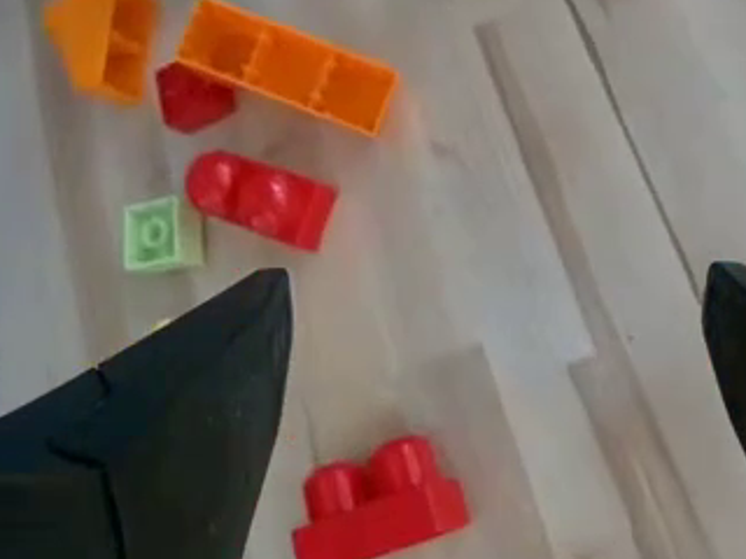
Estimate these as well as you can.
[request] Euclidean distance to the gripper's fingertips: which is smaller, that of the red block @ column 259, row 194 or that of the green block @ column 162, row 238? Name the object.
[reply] the red block
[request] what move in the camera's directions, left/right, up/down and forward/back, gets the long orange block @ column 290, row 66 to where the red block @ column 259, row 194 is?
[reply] left by 1.0 centimetres, then down by 5.8 centimetres, then back by 1.6 centimetres
